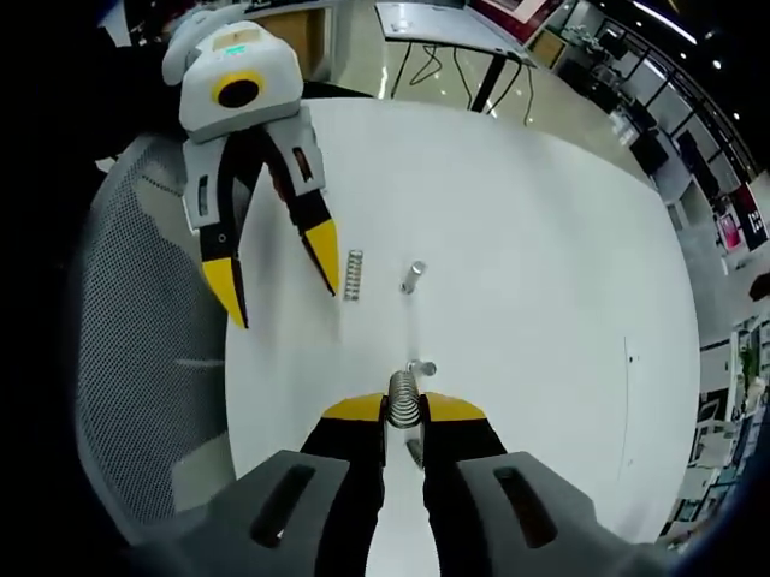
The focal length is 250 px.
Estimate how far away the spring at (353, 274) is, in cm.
27.0
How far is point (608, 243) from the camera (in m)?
0.35
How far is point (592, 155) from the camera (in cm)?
45.0
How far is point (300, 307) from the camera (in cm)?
25.0
